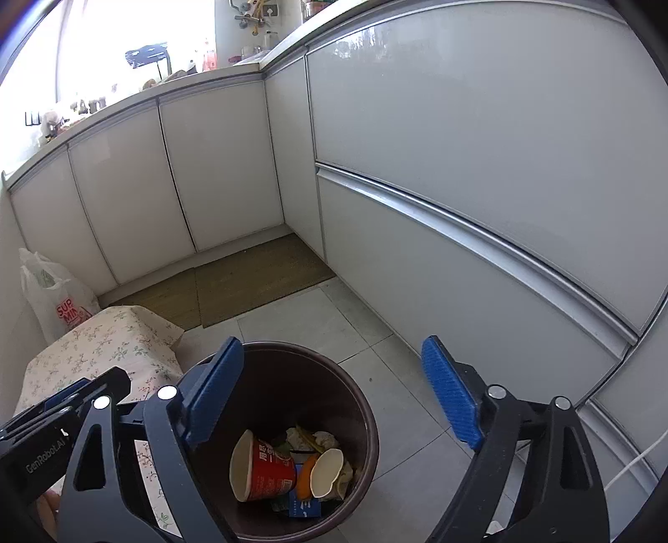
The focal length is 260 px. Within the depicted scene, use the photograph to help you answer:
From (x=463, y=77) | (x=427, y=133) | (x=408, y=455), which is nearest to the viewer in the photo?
(x=463, y=77)

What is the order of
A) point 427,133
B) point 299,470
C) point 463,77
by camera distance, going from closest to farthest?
1. point 463,77
2. point 427,133
3. point 299,470

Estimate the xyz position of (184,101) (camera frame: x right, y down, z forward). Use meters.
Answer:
(-0.524, -0.598, 0.637)

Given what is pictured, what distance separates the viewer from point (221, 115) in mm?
737

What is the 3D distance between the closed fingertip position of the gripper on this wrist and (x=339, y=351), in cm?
54.6

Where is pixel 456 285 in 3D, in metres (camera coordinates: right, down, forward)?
(0.182, 0.019, 0.353)

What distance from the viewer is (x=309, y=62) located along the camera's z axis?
0.456 metres

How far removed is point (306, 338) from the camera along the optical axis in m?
0.688

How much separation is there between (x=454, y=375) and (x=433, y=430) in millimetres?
498

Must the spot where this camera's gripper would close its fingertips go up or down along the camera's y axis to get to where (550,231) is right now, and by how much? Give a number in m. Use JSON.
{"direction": "up", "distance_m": 0.079}

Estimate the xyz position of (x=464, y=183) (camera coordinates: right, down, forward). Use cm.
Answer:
(16.4, -11.2, 27.9)

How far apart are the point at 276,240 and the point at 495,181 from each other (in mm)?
1004

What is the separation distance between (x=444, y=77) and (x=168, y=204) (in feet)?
3.131

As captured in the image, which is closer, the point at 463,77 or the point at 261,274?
the point at 463,77

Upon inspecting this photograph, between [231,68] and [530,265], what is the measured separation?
1.011m

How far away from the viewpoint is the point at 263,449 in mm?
343

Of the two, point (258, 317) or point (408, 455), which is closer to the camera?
point (408, 455)

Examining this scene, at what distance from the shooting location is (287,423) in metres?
0.436

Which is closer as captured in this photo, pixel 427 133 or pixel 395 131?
pixel 427 133

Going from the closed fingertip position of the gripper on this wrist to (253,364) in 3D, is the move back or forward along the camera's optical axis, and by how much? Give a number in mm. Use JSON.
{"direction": "forward", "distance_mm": 198}

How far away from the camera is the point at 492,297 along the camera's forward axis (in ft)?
0.966

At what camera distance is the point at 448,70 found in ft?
0.708

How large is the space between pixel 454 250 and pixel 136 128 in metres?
1.013

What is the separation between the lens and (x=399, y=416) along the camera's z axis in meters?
0.484

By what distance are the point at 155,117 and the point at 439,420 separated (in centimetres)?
122.2

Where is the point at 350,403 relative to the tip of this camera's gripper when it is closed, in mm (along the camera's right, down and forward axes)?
(18, 119, 148)

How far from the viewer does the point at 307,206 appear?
0.795 meters
